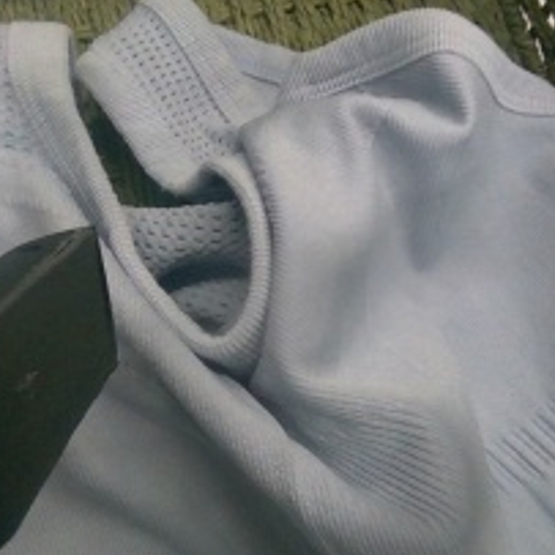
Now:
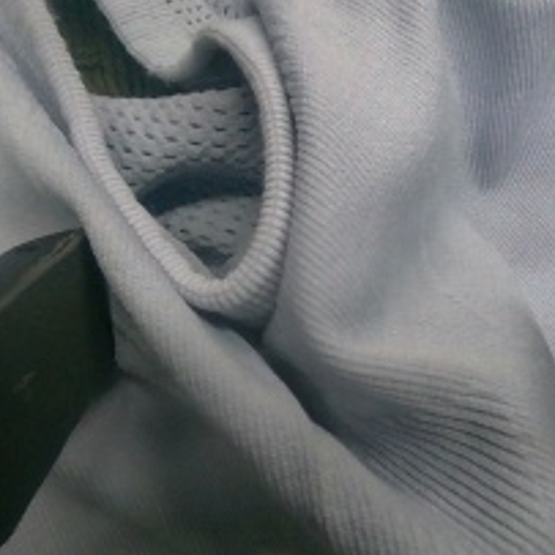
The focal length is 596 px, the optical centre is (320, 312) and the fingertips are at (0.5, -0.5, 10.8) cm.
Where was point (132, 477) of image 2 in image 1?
[148, 494]
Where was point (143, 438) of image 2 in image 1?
[156, 463]
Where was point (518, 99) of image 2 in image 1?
[437, 205]
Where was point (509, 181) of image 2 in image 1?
[437, 265]
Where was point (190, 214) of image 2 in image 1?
[193, 292]
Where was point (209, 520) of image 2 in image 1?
[208, 530]
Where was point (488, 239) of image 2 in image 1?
[421, 307]
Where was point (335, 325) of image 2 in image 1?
[303, 365]
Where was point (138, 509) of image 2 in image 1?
[152, 521]
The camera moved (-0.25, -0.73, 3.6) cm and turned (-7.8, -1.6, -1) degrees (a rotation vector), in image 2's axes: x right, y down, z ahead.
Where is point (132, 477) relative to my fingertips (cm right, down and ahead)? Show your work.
Same point in image 1: (148, 494)
Lens distortion: small
Without the rotation = (148, 494) rotated by (7.8, 1.6, 1) degrees = (169, 405)
Disparity in y = 405 - 477 = -72 px
Pixels from centre = 405 - 312 = 93 px
Depth = (focal length × move down - pixels from centre × move ahead) / disparity = (596 × (-0.73) - 93 × 3.6) / (-72) = (-435.08 - 334.8) / (-72) = -769.88 / (-72) = 10.7 cm
Right of the camera = (x - centre x) × depth / focal length = (132 - 320) × 10.7 / 596 = -3.4 cm
Down from the camera = (y - centre y) × depth / focal length = (477 - 312) × 10.7 / 596 = 3.0 cm
From the fingertips = (right, down, depth) - fingertips = (-3.4, 3.0, 10.7) - (0.5, -0.5, 10.8) = (-3.9, 3.5, -0.1) cm
Would the fingertips close on that exact spot? no
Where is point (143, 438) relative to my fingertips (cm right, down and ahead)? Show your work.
Same point in image 1: (156, 463)
Lens distortion: small
Without the rotation = (156, 463) rotated by (7.8, 1.6, 1) degrees = (176, 376)
Disparity in y = 376 - 438 = -62 px
Pixels from centre = 376 - 312 = 64 px
Depth = (focal length × move down - pixels from centre × move ahead) / disparity = (596 × (-0.73) - 64 × 3.6) / (-62) = (-435.08 - 230.4) / (-62) = -665.48 / (-62) = 10.7 cm
Right of the camera = (x - centre x) × depth / focal length = (143 - 320) × 10.7 / 596 = -3.2 cm
Down from the camera = (y - centre y) × depth / focal length = (438 - 312) × 10.7 / 596 = 2.3 cm
From the fingertips = (right, down, depth) - fingertips = (-3.2, 2.3, 10.7) - (0.5, -0.5, 10.8) = (-3.7, 2.8, -0.1) cm
Would the fingertips close on that exact spot? no
